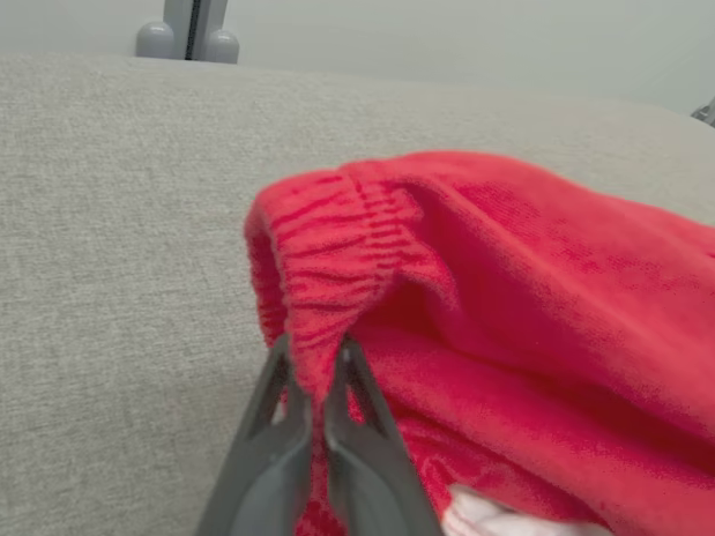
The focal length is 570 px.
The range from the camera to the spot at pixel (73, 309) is 18 centimetres.
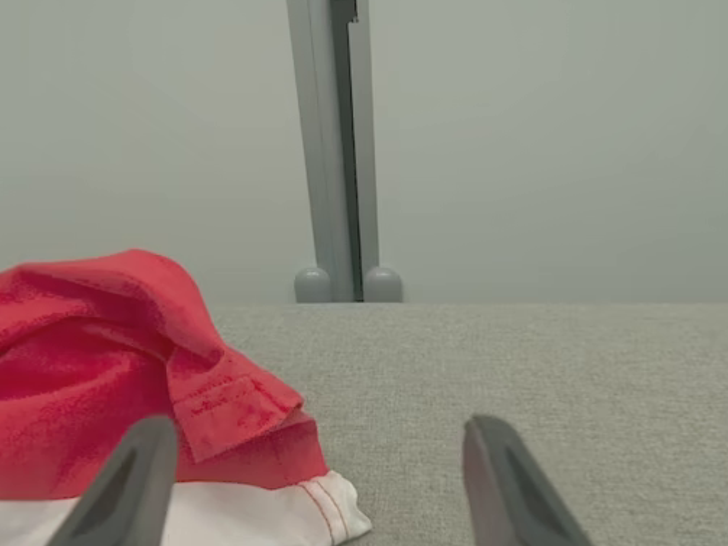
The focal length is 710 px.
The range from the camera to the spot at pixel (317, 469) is 23 centimetres.
